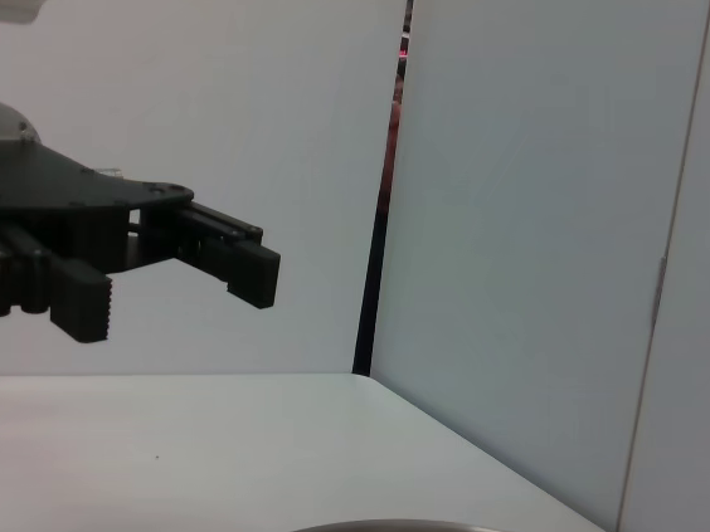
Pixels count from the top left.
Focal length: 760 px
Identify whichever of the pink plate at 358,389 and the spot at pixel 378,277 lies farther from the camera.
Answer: pink plate not visible
At which pixel can you see a tall grey panel, and how far away, in cm?
Answer: 536,218, 64 cm
